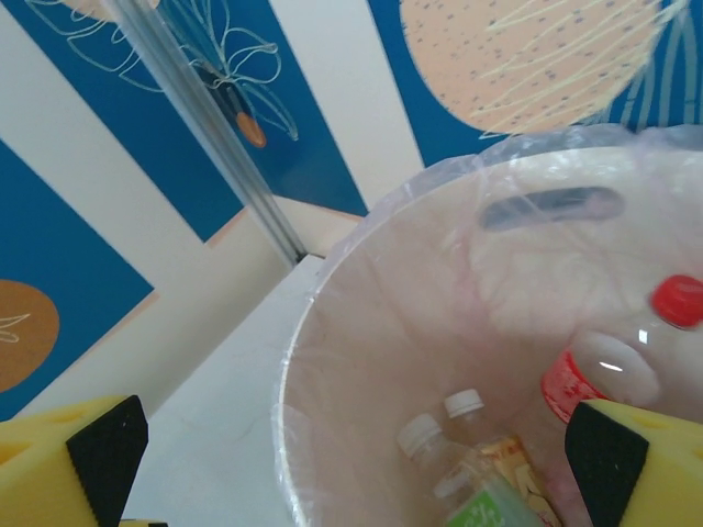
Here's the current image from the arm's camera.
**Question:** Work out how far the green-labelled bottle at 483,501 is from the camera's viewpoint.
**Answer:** That's 10.5 in.

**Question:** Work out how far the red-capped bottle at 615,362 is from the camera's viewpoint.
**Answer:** That's 11.9 in.

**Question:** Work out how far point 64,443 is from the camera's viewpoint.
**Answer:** That's 2.8 in.

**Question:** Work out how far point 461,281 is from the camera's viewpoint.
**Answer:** That's 12.8 in.

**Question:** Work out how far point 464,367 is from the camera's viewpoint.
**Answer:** That's 14.3 in.

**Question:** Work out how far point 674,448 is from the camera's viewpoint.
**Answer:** That's 2.7 in.

